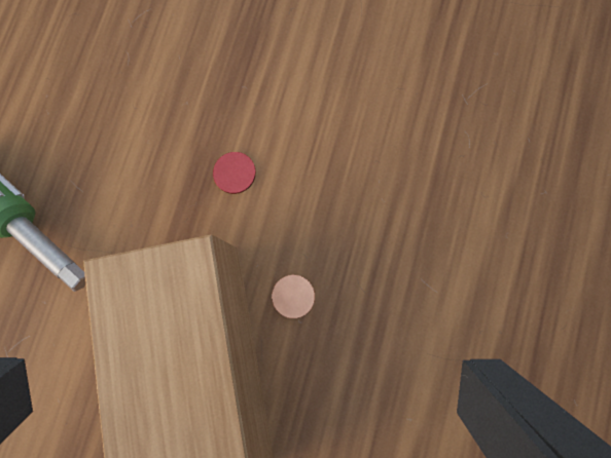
Tell me which way, left or right, the TCP should go for the block at [177, 366]. -> left
Tell me which way, left or right, the TCP should go for the screwdriver at [9, 215]. -> left
Tell me which way, left or right, the TCP should go for the coin at [234, 173]. -> left
Tell me which way, left or right, the TCP should go for the coin at [293, 296]. -> right
Tell me which way, left or right, the TCP should go for the surface at [33, 135]. -> left
Tell me which way, left or right, the TCP should go for the surface at [457, 376]. -> right
Do we move right or left to line up with the surface at [32, 380]? -> left
What advance is still needed to bring the fingertips level with the block at [177, 366] in centimetres? -> 3.8
